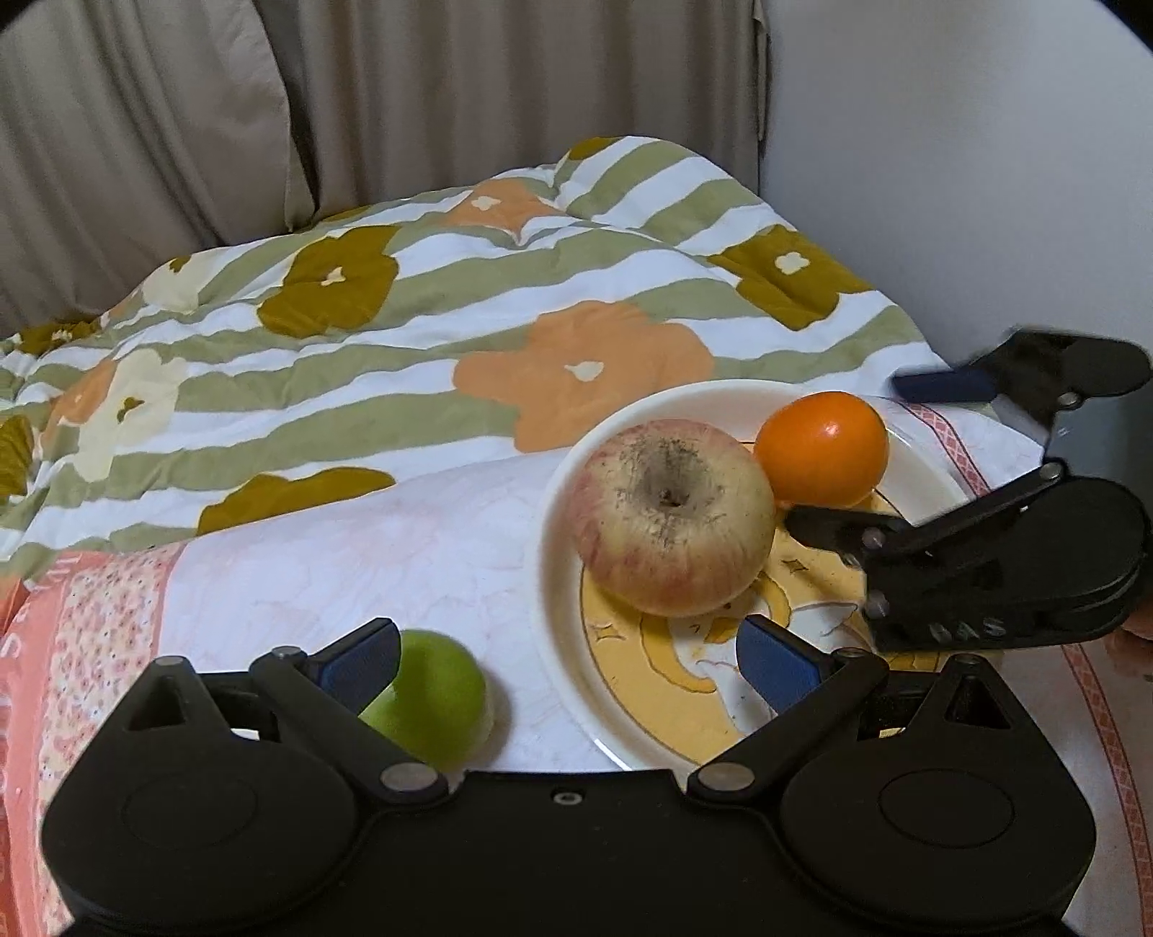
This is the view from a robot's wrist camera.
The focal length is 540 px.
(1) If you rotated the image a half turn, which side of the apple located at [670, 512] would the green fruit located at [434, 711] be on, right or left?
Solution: right
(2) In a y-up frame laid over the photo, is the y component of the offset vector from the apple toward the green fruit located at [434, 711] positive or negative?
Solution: negative
